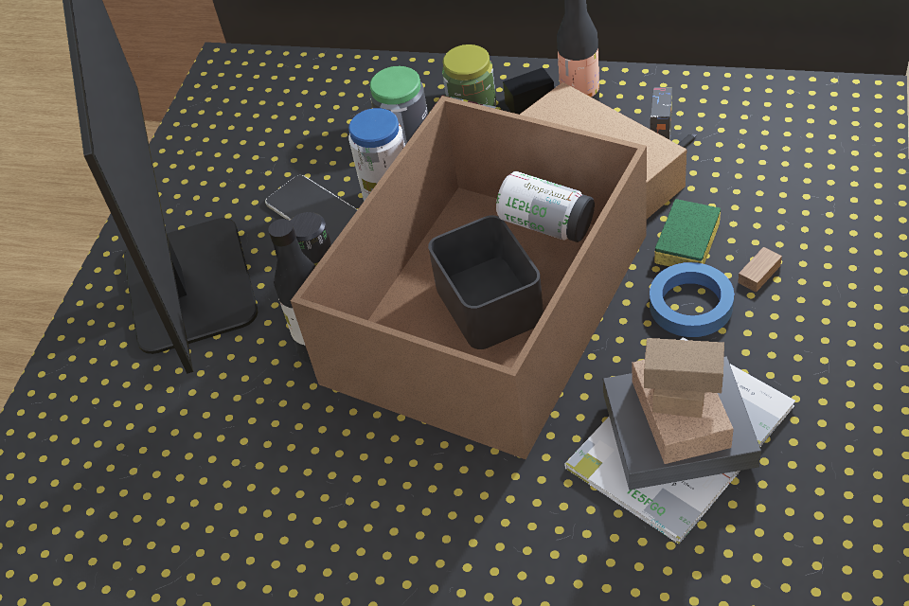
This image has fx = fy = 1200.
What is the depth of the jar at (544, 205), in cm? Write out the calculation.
Real size ≈ 6.4 cm
Opposite edges: (537, 230), (552, 183)
Apparent size = √((552 − 537)² + (230 − 183)²) = 49 px
Distance from the camera = focal length × real size ÷ apparent size = 1200 × 6.4 ÷ 49 = 156.7 cm
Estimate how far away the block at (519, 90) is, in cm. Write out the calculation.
Real size ≈ 7.9 cm
Opposite edges: (504, 103), (545, 72)
Apparent size = √((545 − 504)² + (103 − 72)²) = 51 px
Distance from the camera = focal length × real size ÷ apparent size = 1200 × 7.9 ÷ 51 = 185.9 cm
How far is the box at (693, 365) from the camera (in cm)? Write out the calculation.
Real size ≈ 8.5 cm
Opposite edges: (645, 363), (723, 367)
Apparent size = √((723 − 645)² + (367 − 363)²) = 78 px
Distance from the camera = focal length × real size ÷ apparent size = 1200 × 8.5 ÷ 78 = 130.8 cm
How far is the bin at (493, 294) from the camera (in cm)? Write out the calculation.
Real size ≈ 16.6 cm
Opposite edges: (464, 225), (511, 337)
Apparent size = √((511 − 464)² + (337 − 225)²) = 121 px
Distance from the camera = focal length × real size ÷ apparent size = 1200 × 16.6 ÷ 121 = 164.6 cm
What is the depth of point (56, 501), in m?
1.50
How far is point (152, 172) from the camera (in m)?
1.64
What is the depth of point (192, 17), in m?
2.74
